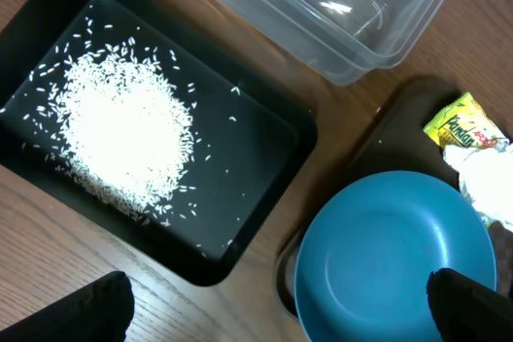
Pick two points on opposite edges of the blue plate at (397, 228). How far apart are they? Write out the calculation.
Physical size ~ 19.6 cm
Edge pixels: (297, 260), (494, 259)
Size in pixels = sqrt((494 - 297)**2 + (260 - 259)**2) = 197 px
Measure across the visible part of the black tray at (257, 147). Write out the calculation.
Physical size ~ 28.4 cm
Edge pixels: (0, 35), (271, 207)
Size in pixels = sqrt((271 - 0)**2 + (207 - 35)**2) = 321 px
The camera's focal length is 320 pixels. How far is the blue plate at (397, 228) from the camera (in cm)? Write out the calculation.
Depth = focal length * physical size / size in pixels = 320 * 19.6 / 197 = 31.8 cm
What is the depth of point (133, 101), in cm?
30.8
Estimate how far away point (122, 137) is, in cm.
30.5
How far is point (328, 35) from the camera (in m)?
0.254
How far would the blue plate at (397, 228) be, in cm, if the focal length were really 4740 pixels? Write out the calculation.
Depth = focal length * physical size / size in pixels = 4740 * 19.6 / 197 = 471.6 cm
